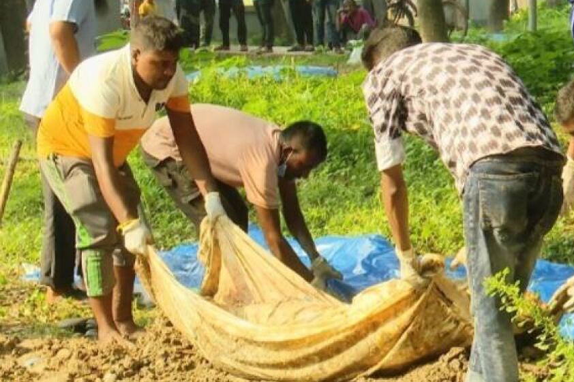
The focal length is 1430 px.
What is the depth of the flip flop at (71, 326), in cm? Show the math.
Edges: (57, 324), (88, 325)
Real size ~ 14.2 cm
Size in pixels = sqrt((88 - 57)**2 + (325 - 324)**2) = 31 px
Distance = focal length * real size / size in pixels = 1430 * 14.2 / 31 = 655.0 cm
